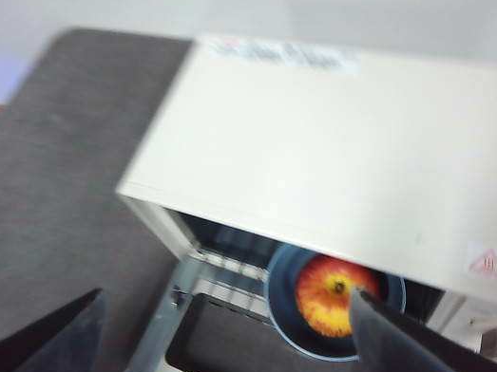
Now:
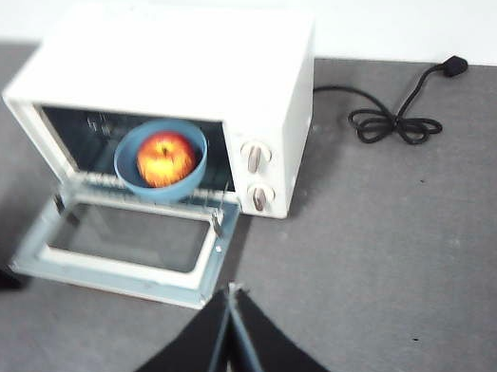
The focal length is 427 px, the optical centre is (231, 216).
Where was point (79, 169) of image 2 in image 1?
[202, 248]
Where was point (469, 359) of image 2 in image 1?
out of view
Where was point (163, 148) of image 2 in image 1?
[339, 282]
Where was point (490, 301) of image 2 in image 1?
out of view
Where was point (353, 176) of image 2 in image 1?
out of view
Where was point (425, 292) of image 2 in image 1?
out of view
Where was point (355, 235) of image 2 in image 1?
out of view
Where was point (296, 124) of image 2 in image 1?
out of view
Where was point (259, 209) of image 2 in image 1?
hidden
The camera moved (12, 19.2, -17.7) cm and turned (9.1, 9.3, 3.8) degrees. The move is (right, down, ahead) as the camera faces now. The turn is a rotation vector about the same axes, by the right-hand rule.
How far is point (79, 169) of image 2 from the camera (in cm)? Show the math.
Match in image 1: (202, 248)
Lens distortion: small
Corrected for the turn = (202, 248) rotated by (-9.1, -9.3, -3.8) degrees = (134, 324)
Disparity in y = 324 − 169 = 155 px
Pixels from centre = 324 − 216 = 108 px
Depth = (focal length × move down − pixels from centre × move ahead) / disparity = (427 × 19.2 − 108 × (-17.7)) / 155 = (8198.4 − (-1911.6)) / 155 = 10110 / 155 = 65.2 cm
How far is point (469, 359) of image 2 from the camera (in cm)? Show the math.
Match in image 1: out of view, so can't triangulate
Depth ≈ 49.3 cm
